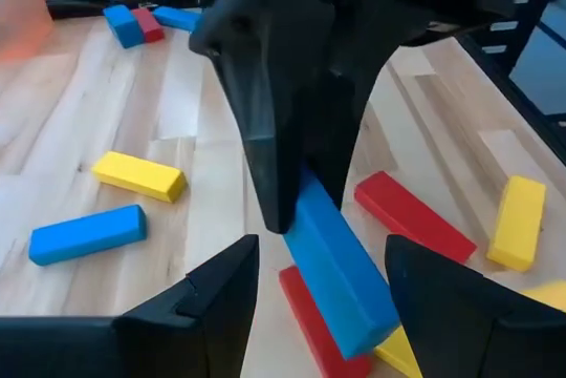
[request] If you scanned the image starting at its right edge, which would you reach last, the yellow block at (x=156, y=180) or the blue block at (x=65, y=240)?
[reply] the blue block
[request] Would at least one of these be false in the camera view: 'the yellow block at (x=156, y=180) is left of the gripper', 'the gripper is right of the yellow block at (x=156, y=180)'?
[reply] no
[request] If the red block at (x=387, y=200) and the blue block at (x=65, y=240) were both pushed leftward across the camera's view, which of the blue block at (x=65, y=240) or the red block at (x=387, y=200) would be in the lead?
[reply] the blue block
